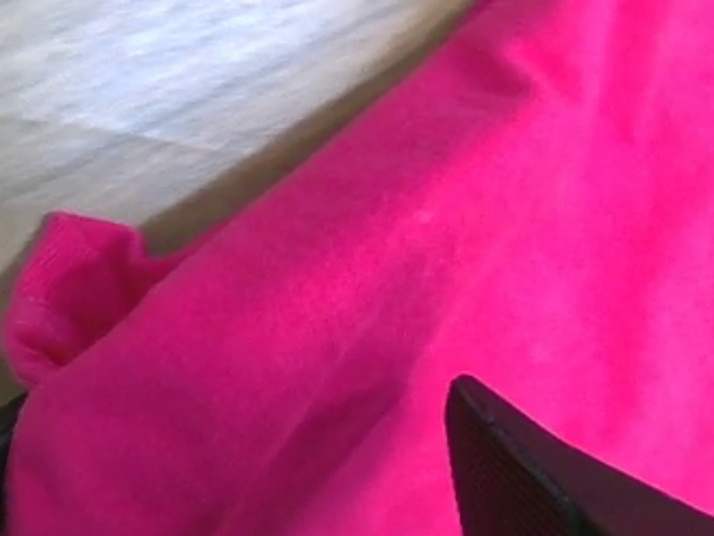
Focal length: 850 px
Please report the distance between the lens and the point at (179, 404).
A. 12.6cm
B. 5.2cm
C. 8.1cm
A. 12.6cm
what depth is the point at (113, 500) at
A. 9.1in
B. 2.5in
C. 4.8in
C. 4.8in
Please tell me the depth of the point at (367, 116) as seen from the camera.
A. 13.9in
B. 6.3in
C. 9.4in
B. 6.3in
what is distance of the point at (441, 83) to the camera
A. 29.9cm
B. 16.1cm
B. 16.1cm
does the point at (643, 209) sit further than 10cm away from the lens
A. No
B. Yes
B. Yes
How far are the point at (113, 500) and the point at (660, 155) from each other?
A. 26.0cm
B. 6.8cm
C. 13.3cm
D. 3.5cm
C. 13.3cm
